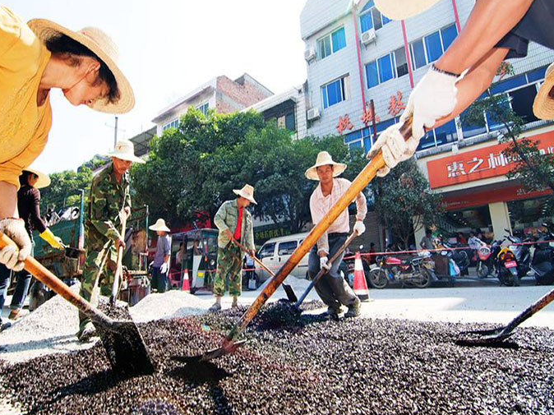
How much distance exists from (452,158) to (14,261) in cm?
1225

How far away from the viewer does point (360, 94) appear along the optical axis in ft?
48.2

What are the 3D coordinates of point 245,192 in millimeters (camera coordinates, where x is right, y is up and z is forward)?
(-501, 237, 5159)

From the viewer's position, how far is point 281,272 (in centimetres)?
192

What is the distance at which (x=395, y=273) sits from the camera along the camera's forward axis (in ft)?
27.9

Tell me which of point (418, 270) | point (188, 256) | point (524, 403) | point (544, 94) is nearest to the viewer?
point (524, 403)

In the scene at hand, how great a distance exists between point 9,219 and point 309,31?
58.7 ft

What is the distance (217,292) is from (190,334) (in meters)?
2.16

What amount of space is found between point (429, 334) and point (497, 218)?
10858 mm

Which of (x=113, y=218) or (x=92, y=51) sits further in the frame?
(x=113, y=218)

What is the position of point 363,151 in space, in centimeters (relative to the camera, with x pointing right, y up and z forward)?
(333, 218, 1292)

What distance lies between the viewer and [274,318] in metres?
3.39

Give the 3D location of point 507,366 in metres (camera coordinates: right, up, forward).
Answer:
(1.20, -0.83, 1.81)

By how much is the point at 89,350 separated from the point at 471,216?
508 inches

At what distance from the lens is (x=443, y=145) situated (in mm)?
11770

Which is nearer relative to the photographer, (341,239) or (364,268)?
(341,239)

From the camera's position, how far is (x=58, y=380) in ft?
5.79

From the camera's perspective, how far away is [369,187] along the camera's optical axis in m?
12.2

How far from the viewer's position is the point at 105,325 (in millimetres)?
1834

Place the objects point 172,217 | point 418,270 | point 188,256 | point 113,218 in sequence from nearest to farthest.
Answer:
point 113,218 → point 418,270 → point 188,256 → point 172,217

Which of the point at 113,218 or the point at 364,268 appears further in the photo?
the point at 364,268

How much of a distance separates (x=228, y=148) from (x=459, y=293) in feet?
35.2

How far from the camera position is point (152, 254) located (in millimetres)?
11514
